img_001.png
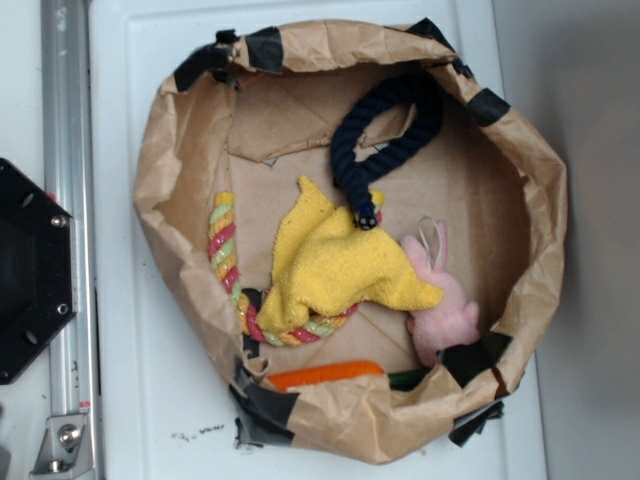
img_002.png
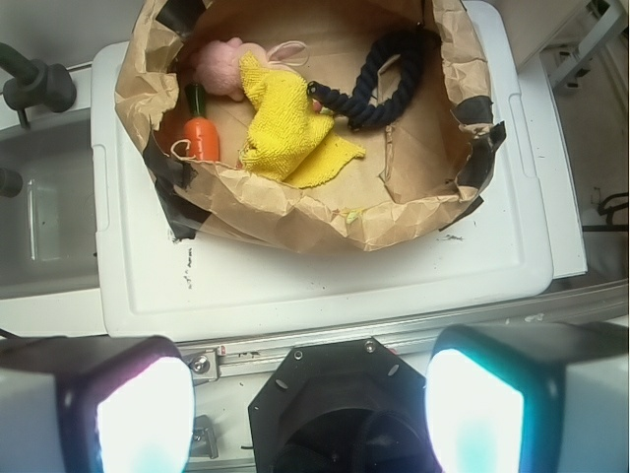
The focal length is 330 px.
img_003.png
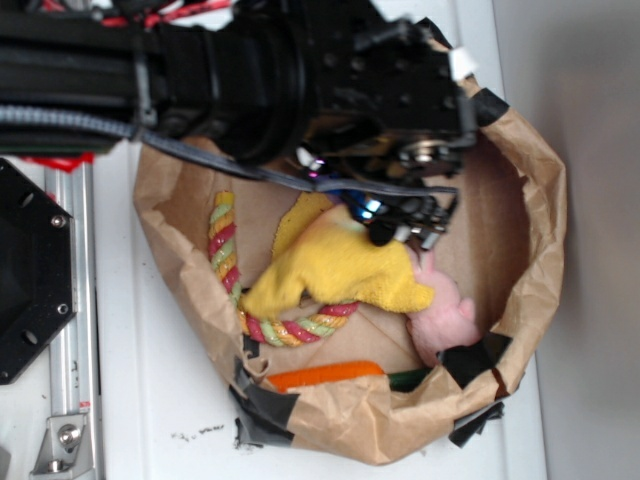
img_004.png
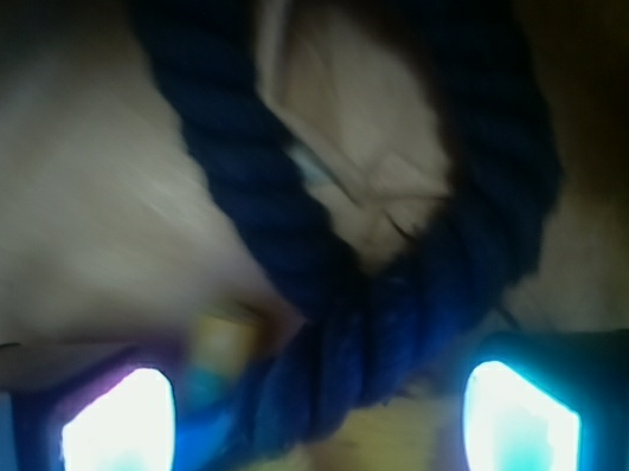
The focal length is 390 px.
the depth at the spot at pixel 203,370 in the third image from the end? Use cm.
28.0cm
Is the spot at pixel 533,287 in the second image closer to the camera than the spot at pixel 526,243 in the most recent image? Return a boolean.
False
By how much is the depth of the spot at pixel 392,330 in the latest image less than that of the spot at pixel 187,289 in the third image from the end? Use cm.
21.1cm
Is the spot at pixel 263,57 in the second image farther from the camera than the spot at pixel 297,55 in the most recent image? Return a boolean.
True
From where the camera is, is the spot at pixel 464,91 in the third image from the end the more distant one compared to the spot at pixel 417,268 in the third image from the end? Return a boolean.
False
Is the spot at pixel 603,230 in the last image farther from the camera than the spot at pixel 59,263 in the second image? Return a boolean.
False
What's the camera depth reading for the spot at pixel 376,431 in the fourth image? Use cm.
8.2cm
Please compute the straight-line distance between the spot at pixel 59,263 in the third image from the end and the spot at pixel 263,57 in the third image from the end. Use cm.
27.3cm
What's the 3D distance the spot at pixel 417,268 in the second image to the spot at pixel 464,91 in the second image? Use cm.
14.5cm
